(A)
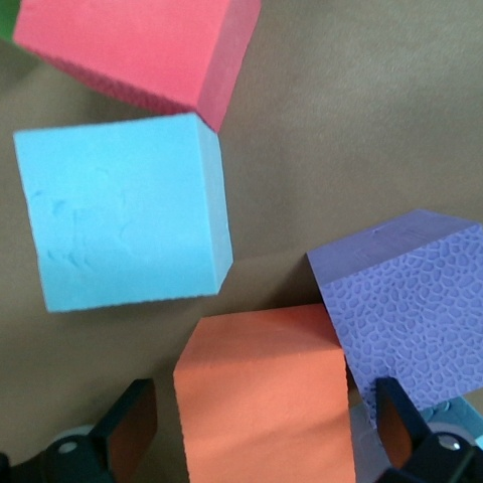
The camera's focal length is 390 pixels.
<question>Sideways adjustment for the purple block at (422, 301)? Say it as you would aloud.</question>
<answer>Right: six centimetres</answer>
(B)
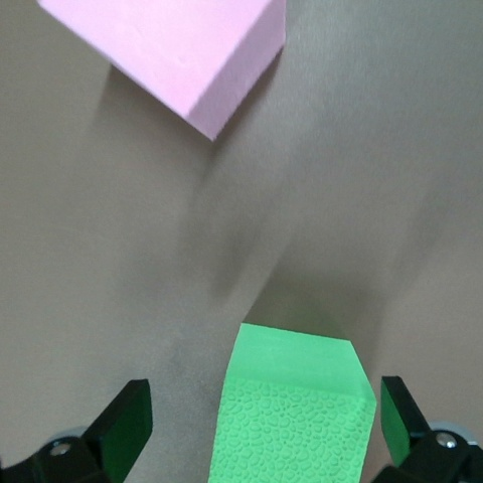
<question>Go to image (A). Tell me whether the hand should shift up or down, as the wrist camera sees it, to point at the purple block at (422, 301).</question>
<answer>Up</answer>
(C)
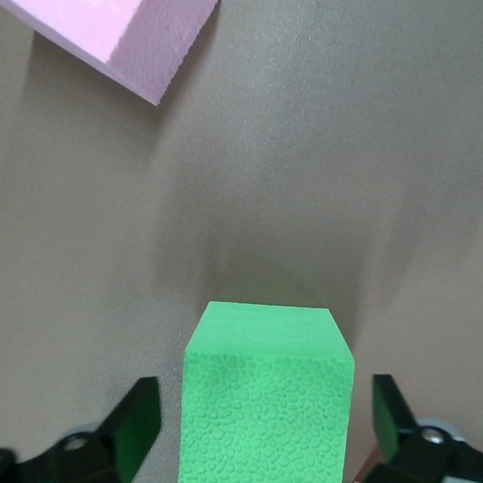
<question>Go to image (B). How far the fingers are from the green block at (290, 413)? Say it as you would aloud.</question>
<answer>Two centimetres</answer>
